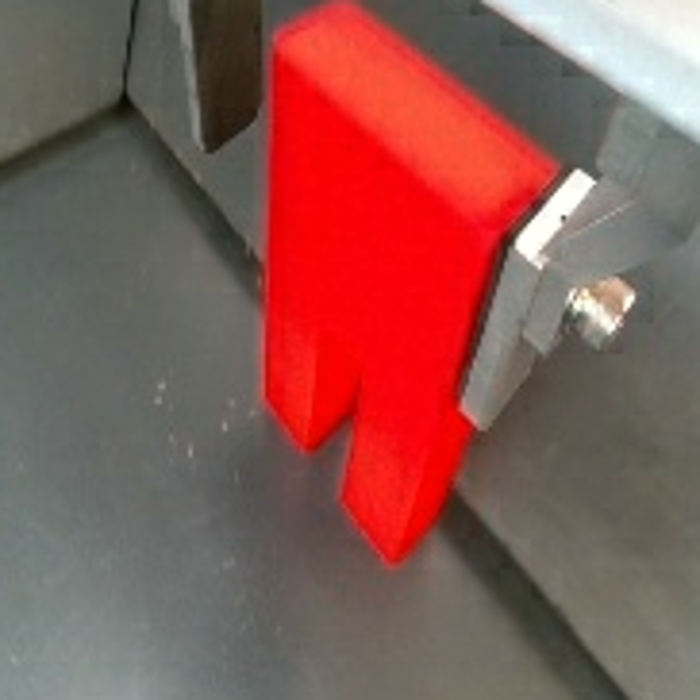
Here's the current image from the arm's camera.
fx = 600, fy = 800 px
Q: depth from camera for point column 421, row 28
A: 206 mm.
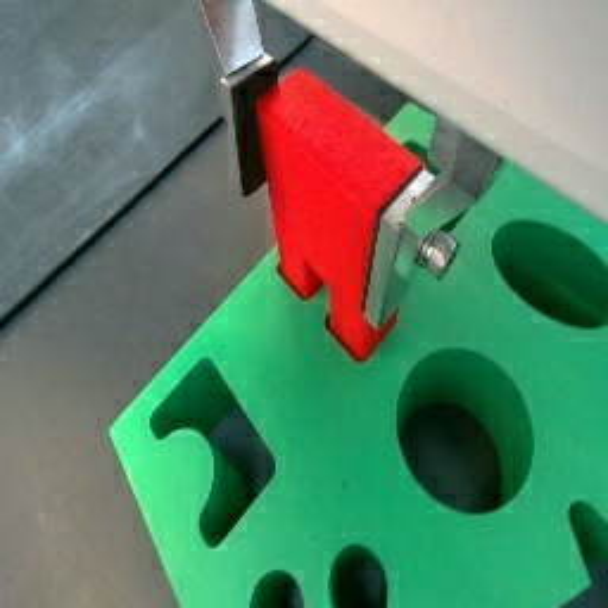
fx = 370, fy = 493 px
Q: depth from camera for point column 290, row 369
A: 181 mm.
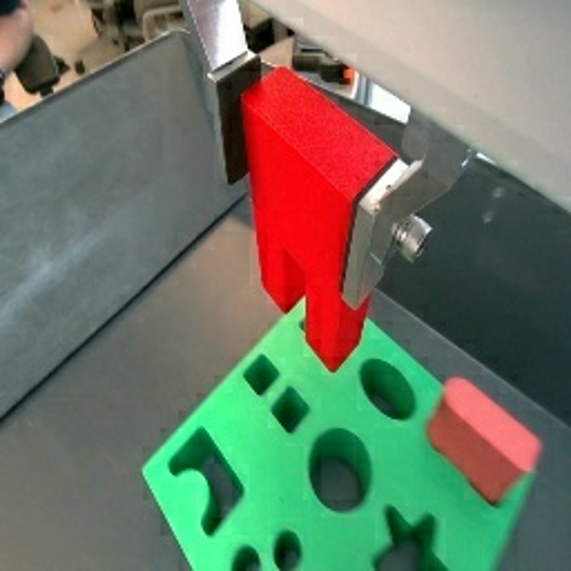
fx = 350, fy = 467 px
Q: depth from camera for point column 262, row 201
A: 164 mm.
